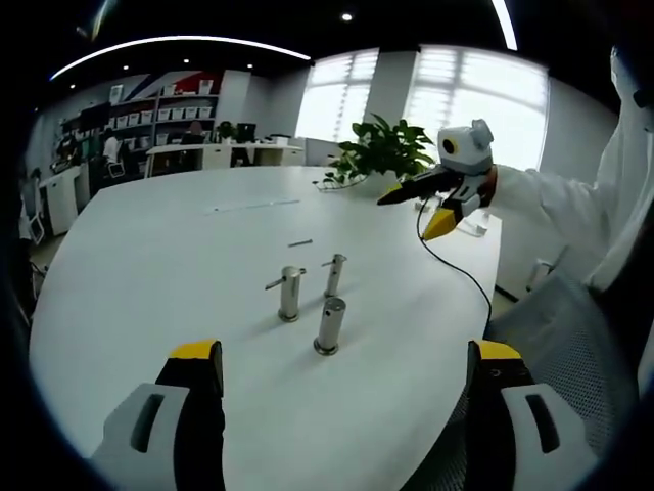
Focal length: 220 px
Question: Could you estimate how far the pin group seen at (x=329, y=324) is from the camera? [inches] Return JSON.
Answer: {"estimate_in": 7.4}

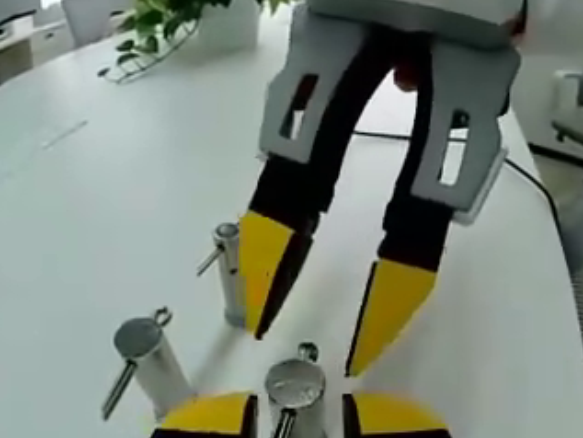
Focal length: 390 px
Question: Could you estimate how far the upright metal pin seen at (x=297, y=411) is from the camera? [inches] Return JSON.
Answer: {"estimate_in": 4.5}

